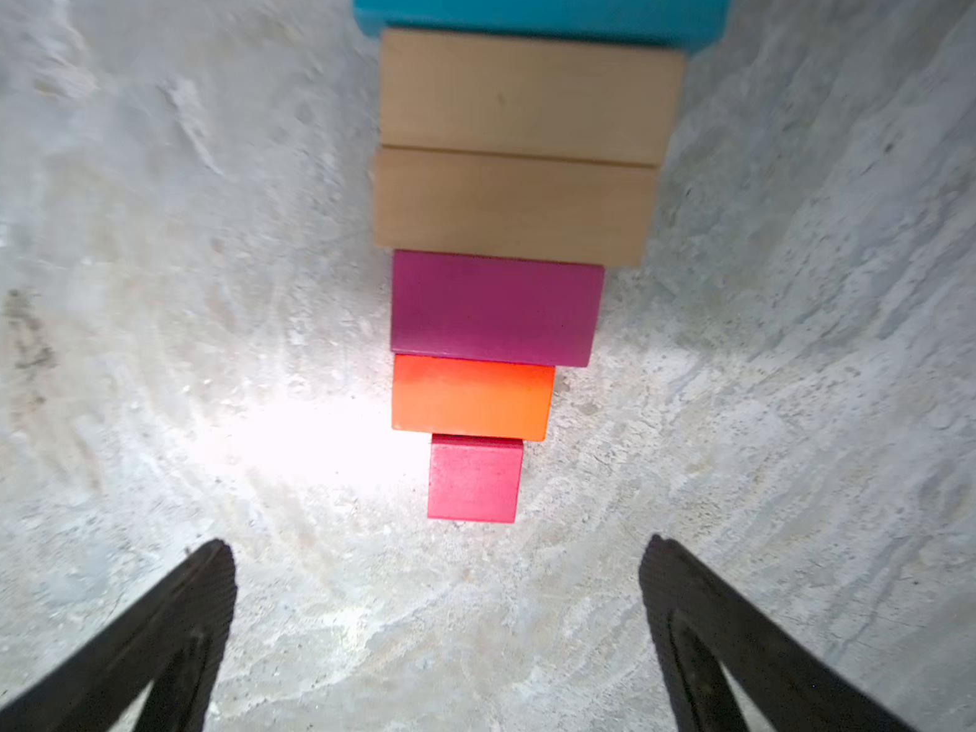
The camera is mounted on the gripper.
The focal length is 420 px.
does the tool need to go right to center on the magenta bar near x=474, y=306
yes
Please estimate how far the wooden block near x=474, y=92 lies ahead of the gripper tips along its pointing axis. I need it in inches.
2.6
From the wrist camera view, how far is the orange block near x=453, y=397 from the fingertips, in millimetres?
53
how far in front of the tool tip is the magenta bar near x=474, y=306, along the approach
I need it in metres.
0.055
